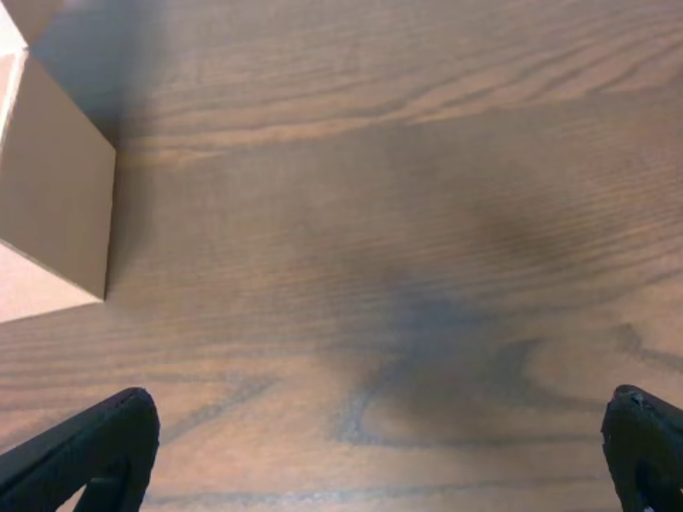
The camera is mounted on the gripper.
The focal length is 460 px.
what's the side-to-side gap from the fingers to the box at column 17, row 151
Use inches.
Close to 7.9 in to the left.
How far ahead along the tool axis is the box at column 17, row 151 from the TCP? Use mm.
Approximately 182 mm.
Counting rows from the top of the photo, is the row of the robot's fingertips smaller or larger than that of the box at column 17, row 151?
The row number is larger for the robot's fingertips.
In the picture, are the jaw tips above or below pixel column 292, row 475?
The jaw tips appear above pixel column 292, row 475 in the picture.
